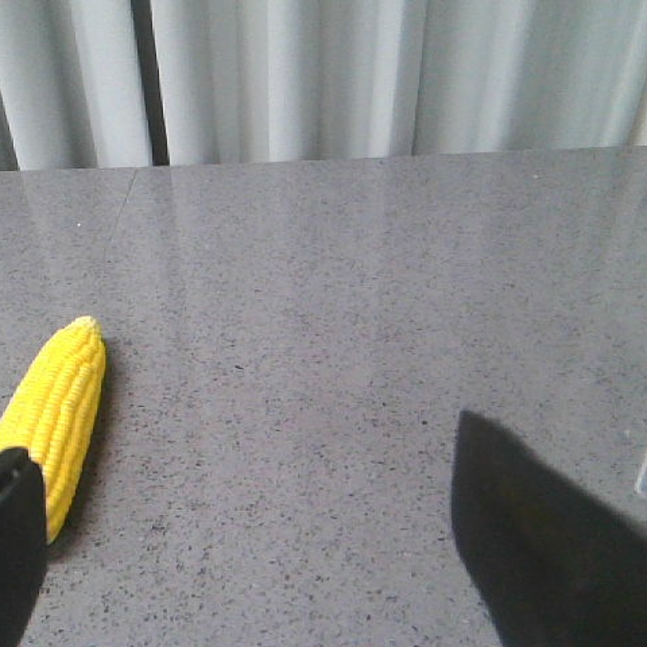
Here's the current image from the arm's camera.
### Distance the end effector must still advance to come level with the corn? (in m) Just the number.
0.219

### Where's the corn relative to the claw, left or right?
left

